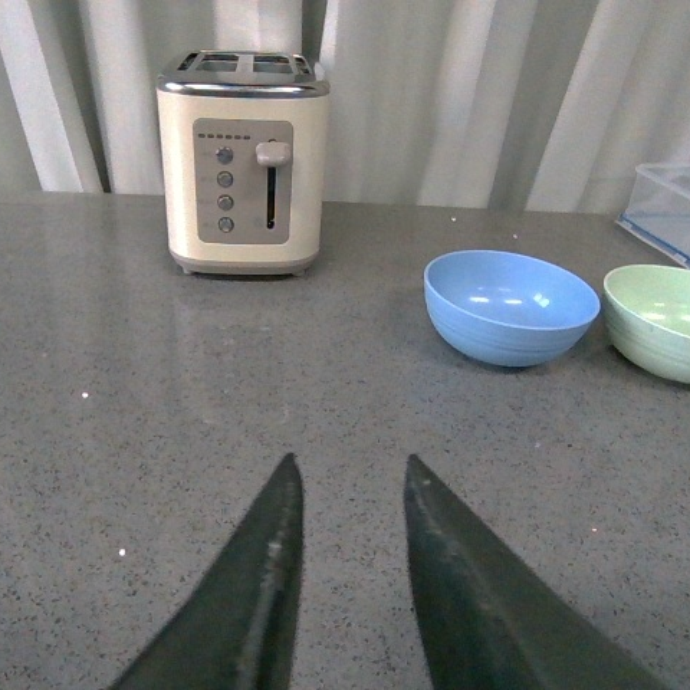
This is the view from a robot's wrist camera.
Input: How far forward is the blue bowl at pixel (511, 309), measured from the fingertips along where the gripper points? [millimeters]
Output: 380
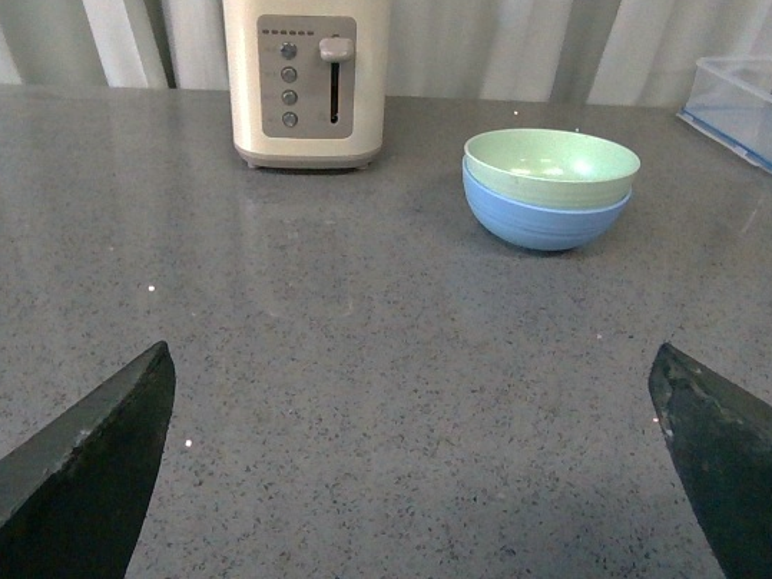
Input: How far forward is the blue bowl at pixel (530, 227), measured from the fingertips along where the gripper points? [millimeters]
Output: 301
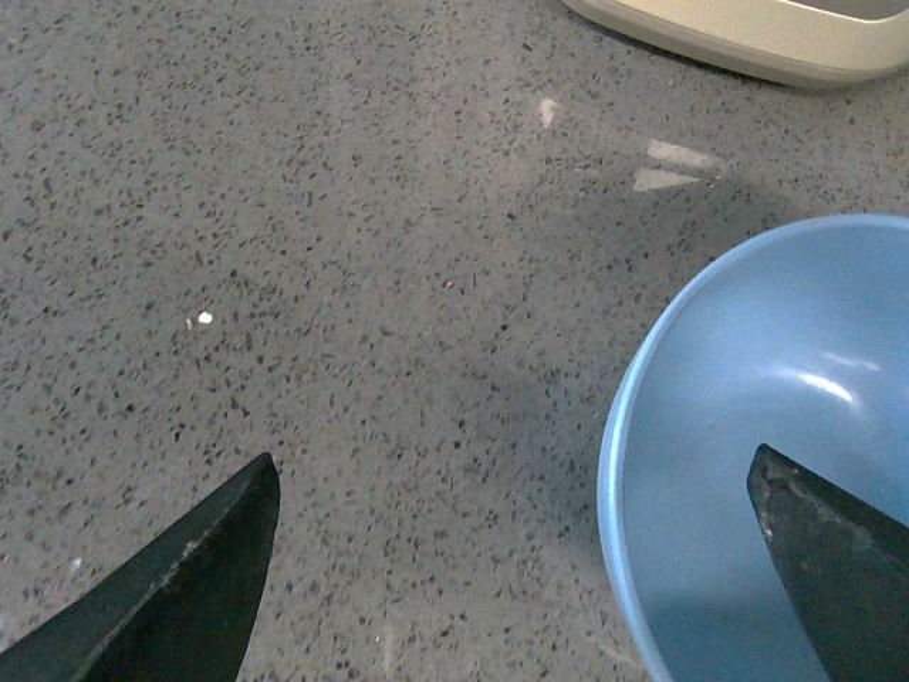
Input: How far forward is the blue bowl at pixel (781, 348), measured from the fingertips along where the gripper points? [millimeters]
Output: 65
